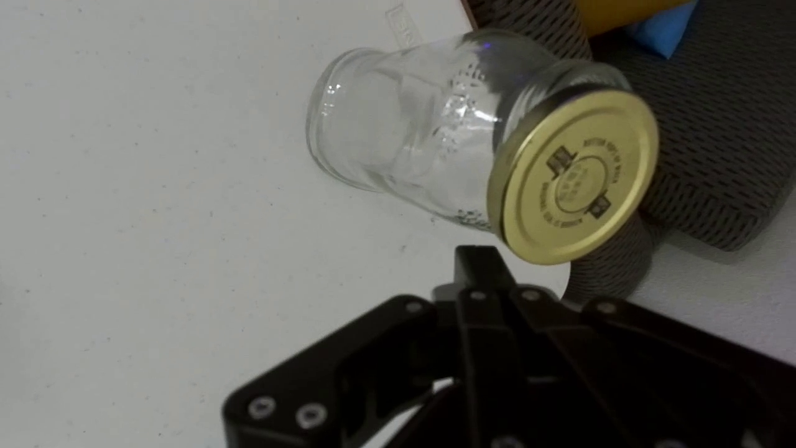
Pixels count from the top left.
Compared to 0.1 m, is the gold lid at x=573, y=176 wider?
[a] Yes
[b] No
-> [b]
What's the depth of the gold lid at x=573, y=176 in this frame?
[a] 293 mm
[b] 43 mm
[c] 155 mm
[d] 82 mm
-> [c]
